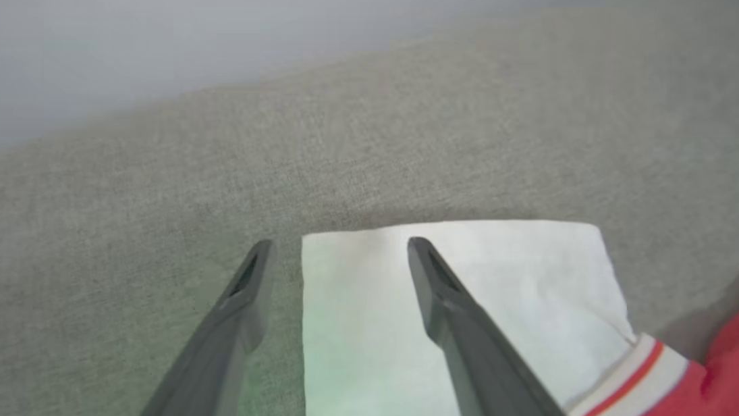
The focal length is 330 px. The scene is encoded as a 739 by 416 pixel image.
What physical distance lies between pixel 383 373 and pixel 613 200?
14.1 centimetres

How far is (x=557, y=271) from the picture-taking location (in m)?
0.153

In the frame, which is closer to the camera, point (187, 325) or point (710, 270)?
point (187, 325)

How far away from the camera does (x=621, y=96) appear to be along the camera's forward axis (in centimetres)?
20.1

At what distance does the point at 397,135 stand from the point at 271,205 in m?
0.072

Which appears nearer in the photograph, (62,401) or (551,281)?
(62,401)

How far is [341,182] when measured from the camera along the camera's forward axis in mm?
156

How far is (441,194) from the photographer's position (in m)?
0.160

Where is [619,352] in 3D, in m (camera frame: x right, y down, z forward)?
(0.106, 0.061, 0.147)

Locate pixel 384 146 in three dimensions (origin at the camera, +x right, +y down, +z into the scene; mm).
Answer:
(7, -31, 165)

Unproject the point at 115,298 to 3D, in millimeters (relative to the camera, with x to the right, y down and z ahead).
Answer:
(-100, 36, 122)

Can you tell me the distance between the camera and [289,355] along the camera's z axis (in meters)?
0.124

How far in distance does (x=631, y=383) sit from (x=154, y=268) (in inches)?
8.03

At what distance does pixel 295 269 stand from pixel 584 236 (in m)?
0.134

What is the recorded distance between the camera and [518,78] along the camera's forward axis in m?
0.194

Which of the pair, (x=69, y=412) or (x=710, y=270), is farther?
(x=710, y=270)

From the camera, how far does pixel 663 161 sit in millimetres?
187

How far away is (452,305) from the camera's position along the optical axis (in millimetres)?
80

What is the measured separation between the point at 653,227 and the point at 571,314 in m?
0.069

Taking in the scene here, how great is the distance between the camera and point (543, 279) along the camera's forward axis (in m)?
0.151
